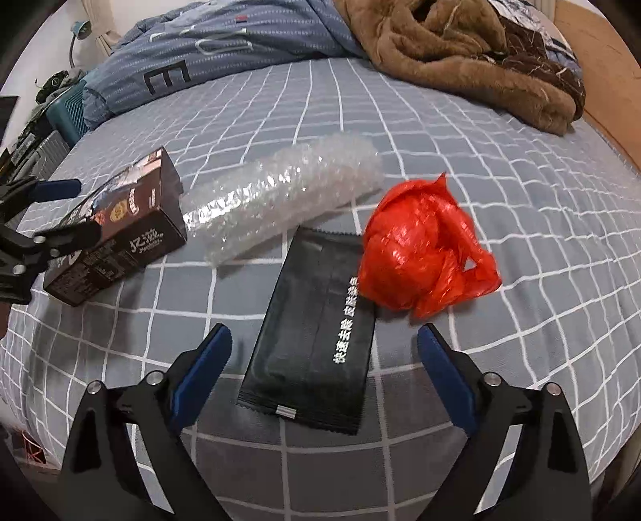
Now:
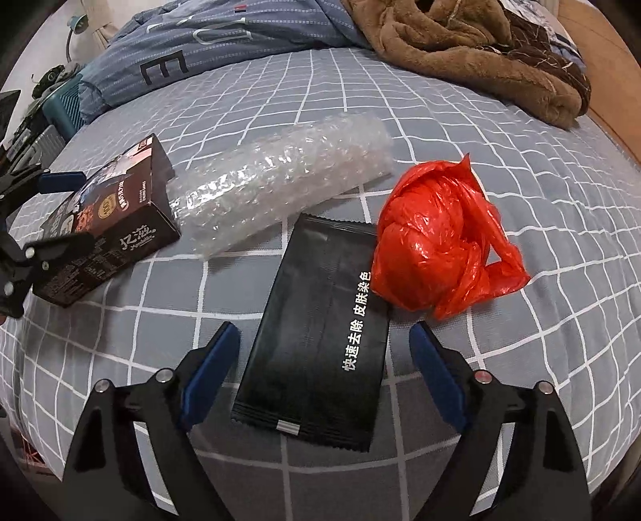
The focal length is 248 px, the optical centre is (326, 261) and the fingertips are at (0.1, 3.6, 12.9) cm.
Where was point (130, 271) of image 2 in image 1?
[141, 274]
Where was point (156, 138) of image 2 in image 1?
[164, 150]
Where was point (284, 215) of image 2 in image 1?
[284, 228]
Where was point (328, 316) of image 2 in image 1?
[322, 316]
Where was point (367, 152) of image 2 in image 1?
[357, 172]
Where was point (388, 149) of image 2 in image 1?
[377, 167]
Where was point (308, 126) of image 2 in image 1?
[305, 146]
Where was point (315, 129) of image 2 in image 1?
[311, 150]
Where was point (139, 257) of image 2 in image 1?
[148, 261]
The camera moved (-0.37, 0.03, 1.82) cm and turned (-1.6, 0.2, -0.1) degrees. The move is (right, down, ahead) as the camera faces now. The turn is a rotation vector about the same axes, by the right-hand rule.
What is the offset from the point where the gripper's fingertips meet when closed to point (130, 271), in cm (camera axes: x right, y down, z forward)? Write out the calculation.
In image 1: (141, 274)
Lens distortion: too large to triangulate
Estimated depth ≈ 13.8 cm
Right of the camera ≈ -14.3 cm
Down from the camera ≈ 0.7 cm
From the fingertips = (right, down, depth) - fingertips = (-14.3, 0.7, 13.8) - (0.1, 3.6, 12.9) = (-14.4, -2.9, 0.9) cm
Is that point where the fingertips would close? no
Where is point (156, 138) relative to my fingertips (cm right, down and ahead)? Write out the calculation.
In image 1: (164, 150)
Lens distortion: too large to triangulate
Estimated depth ≈ 14.7 cm
Right of the camera ≈ -13.8 cm
Down from the camera ≈ -10.0 cm
From the fingertips = (right, down, depth) - fingertips = (-13.8, -10.0, 14.7) - (0.1, 3.6, 12.9) = (-13.9, -13.6, 1.8) cm
Is that point where the fingertips would close? no
